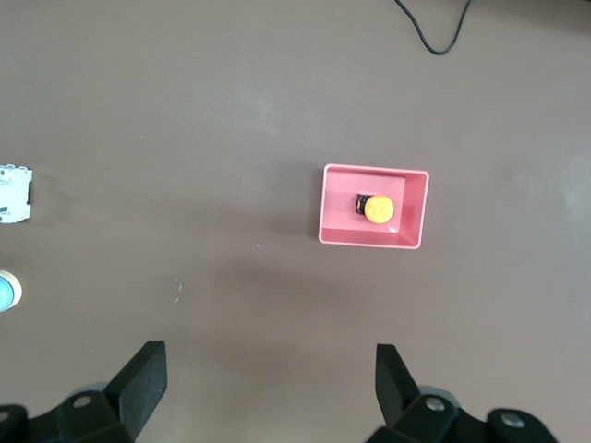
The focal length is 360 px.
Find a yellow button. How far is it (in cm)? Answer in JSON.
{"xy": [379, 205], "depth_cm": 46.3}
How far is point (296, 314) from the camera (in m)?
0.587
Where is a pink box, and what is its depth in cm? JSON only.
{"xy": [343, 226], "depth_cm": 56.4}
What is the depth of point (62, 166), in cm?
53.1
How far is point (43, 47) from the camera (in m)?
0.503
